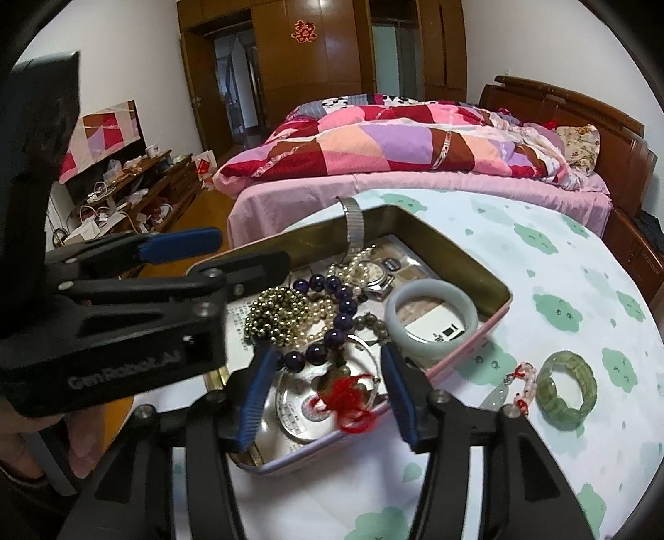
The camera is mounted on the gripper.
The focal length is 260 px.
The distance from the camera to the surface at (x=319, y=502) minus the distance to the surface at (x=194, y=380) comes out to -59 mm.
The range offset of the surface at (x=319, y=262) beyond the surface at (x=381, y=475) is 128 mm.
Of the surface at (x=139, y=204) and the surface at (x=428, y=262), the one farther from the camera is the surface at (x=139, y=204).
